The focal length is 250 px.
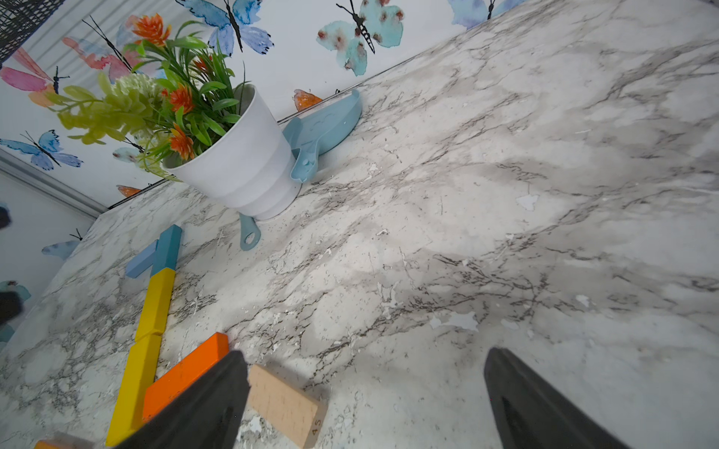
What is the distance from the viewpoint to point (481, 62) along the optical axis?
33.0cm

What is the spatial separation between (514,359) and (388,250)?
0.154 meters

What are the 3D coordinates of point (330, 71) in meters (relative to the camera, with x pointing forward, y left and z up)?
(0.471, 0.057, 0.264)

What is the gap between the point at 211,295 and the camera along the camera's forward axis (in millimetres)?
307

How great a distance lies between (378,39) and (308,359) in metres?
0.465

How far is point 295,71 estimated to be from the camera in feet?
1.537

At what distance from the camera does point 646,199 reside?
0.567 ft

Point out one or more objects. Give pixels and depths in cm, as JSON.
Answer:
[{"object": "teal block", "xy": [167, 249], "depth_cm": 38.1}, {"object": "light-blue block", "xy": [140, 259], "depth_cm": 40.0}]

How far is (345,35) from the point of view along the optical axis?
16.91 inches

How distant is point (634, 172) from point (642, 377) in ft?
0.442

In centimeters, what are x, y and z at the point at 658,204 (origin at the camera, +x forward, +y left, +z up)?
(16.9, -20.0, 1.2)

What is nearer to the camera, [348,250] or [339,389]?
[339,389]

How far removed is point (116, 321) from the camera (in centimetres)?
36.0

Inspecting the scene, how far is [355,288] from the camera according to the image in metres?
0.230

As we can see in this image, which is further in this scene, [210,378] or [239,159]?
[239,159]

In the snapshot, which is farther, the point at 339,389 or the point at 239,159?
the point at 239,159

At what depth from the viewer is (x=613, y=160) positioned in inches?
7.71

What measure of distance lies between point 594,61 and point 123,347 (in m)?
0.627
